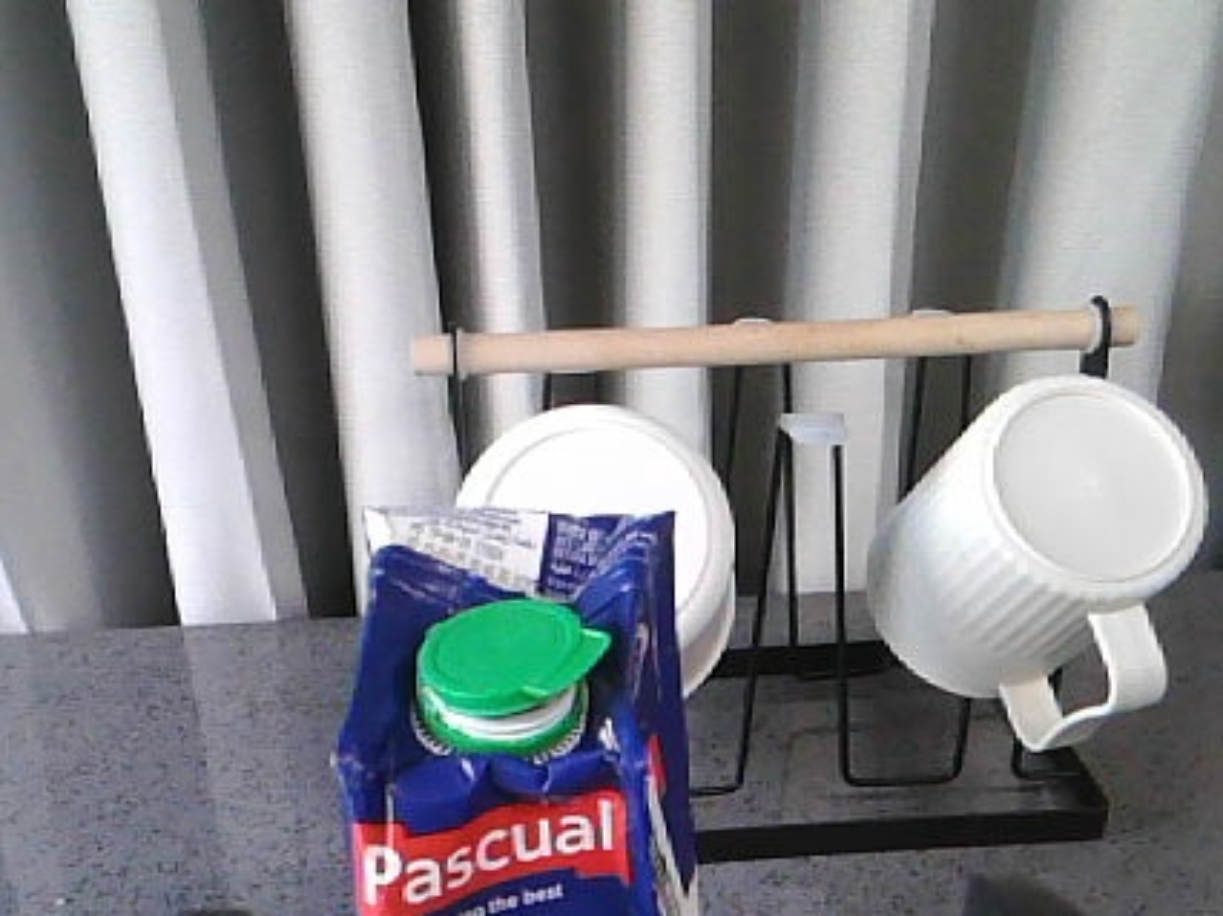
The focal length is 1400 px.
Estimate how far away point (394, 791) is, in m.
0.239
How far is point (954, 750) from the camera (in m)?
0.551
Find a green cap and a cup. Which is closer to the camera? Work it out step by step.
Green cap: pixel (506, 659), depth ≈ 24.5 cm
Cup: pixel (1060, 515), depth ≈ 42.2 cm
Comparison: 24.5 < 42.2
Answer: green cap
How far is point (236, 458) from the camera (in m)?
0.617
